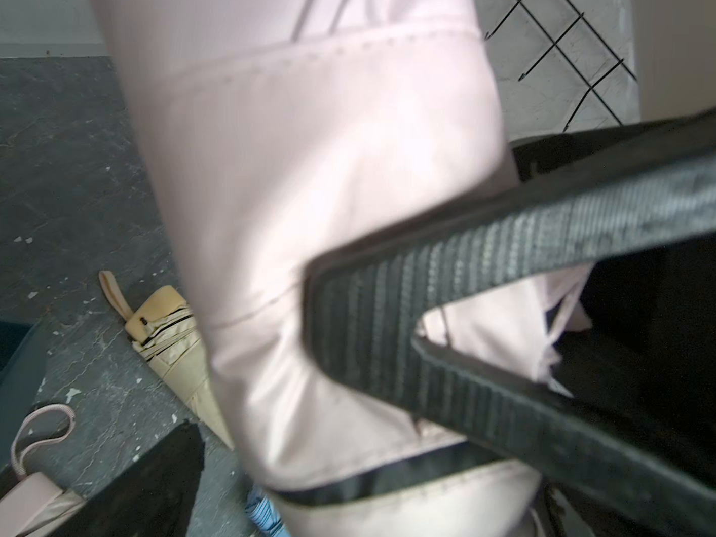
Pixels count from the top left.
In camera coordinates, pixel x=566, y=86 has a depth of 49 cm.
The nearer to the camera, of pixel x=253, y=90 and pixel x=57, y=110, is pixel x=253, y=90.
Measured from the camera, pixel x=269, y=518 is 30 cm away.
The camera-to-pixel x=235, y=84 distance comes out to 4 cm.
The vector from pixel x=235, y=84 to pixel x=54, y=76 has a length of 53 cm.
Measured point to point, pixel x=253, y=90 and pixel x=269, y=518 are 34 cm apart.
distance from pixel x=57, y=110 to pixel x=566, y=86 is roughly 67 cm
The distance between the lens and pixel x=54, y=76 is 40 cm.
